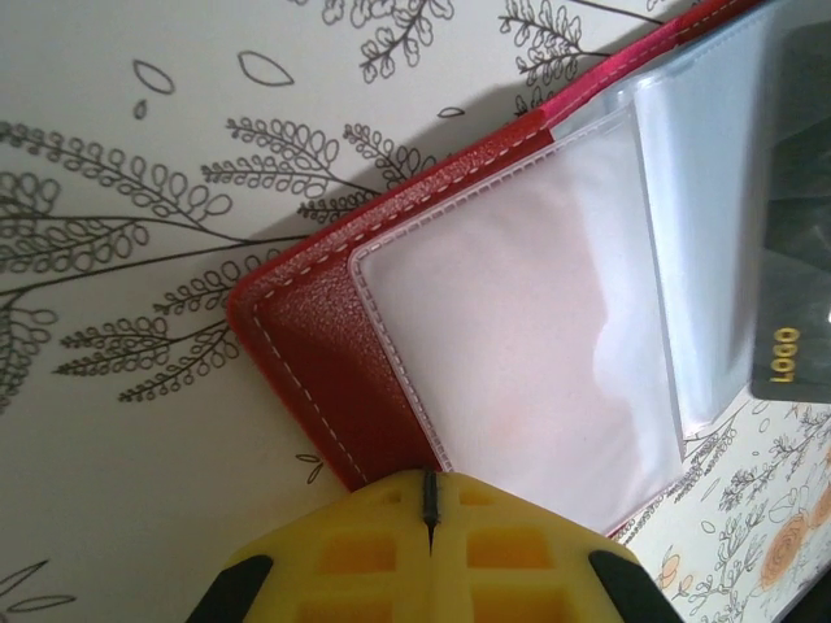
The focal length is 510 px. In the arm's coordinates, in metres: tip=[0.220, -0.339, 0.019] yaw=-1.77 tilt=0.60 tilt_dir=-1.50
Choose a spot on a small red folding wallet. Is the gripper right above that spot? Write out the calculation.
Small red folding wallet: at (523, 321)
Going straight down, the gripper lands at: (415, 483)
Gap right in the picture: about 0.019 m
Gap up in the picture: about 0.032 m
Picture right, in the arm's axes = (cos(yaw), sin(yaw)) = (cos(-1.77), sin(-1.77)) = (-0.198, -0.980)
Picture up, in the arm's axes = (-sin(yaw), cos(yaw)) = (0.980, -0.198)
Move = gap right * picture right + gap up * picture up = 0.019 * (-0.198, -0.980) + 0.032 * (0.980, -0.198) = (0.028, -0.025) m
Goal = tip + move = (0.220, -0.339) + (0.028, -0.025) = (0.248, -0.364) m
Distance to move = sqrt(0.028^2 + (-0.025)^2) = 0.038 m
Lined up (within 0.02 m)? 0.038 >= 0.02, so no
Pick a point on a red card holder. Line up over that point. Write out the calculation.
Red card holder: at (299, 317)
Going straight down, the gripper lands at: (415, 483)
Gap right in the picture: about -0.021 m
Gap up in the picture: about 0.039 m
Picture right, in the arm's axes = (cos(yaw), sin(yaw)) = (cos(-1.77), sin(-1.77)) = (-0.198, -0.980)
Picture up, in the arm's axes = (-sin(yaw), cos(yaw)) = (0.980, -0.198)
Move = gap right * picture right + gap up * picture up = -0.021 * (-0.198, -0.980) + 0.039 * (0.980, -0.198) = (0.042, 0.013) m
Goal = tip + move = (0.220, -0.339) + (0.042, 0.013) = (0.262, -0.326) m
Distance to move = sqrt(0.042^2 + 0.013^2) = 0.044 m
Lined up already (within 0.02 m)? 0.044 >= 0.02, so no
